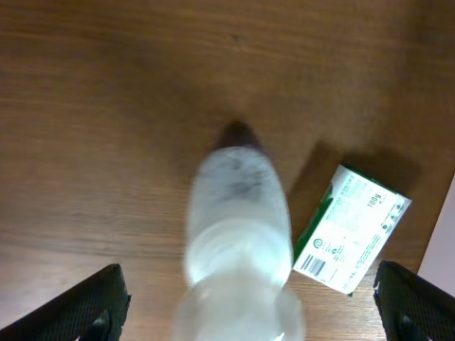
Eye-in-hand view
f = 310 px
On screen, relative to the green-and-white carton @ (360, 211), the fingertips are lower.
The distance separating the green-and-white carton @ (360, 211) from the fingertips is 14.8cm.
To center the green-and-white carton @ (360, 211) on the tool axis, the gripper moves 7.6cm to the right and 5.1cm down.
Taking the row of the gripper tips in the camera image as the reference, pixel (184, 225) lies above it.
